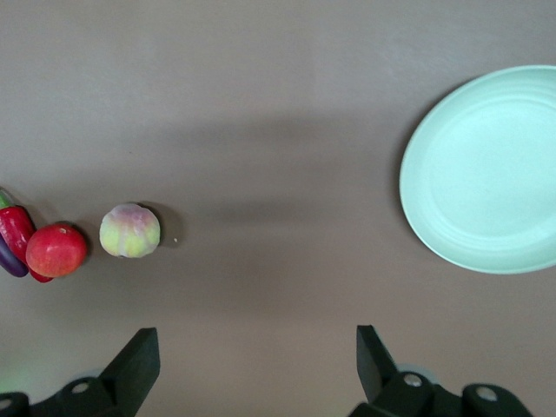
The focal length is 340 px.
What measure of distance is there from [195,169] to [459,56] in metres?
0.340

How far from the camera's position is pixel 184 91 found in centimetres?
42.8

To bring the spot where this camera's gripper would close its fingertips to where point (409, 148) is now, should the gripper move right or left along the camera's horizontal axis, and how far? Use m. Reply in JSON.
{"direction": "right", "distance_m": 0.155}

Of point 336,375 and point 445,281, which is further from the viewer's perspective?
point 336,375

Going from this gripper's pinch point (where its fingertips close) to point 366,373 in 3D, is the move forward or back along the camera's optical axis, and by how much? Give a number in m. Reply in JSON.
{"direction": "back", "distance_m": 0.031}

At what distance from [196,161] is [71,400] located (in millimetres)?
381

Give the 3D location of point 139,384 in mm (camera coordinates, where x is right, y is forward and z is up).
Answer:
(-54, 128, -67)

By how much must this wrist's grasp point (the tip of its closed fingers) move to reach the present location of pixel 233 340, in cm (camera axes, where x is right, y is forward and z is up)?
(-6.4, 37.3, -15.0)

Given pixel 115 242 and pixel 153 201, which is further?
pixel 153 201

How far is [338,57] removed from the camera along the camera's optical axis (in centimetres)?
37.8

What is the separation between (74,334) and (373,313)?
0.536 m

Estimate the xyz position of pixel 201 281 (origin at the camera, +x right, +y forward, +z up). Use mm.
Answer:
(-121, 515, -110)

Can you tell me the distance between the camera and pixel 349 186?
421 mm

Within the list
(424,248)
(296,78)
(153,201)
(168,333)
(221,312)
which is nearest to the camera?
(296,78)

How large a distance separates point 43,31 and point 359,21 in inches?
16.11

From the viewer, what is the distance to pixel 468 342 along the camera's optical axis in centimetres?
45.0

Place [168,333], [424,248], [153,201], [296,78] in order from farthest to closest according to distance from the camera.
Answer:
1. [168,333]
2. [153,201]
3. [424,248]
4. [296,78]

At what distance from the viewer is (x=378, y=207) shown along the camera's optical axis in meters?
0.421

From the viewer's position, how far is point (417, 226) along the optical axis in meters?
0.400

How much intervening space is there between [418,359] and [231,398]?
0.319m

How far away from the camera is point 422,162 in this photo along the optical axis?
384mm

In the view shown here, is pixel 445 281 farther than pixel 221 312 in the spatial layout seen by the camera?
No

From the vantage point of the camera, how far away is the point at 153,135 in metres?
0.457

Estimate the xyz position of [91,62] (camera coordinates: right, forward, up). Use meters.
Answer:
(-0.250, 0.442, 0.196)

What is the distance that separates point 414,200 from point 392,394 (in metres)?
0.330

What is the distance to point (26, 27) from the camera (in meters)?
0.446

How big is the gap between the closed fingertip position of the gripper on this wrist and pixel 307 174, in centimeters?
28.8
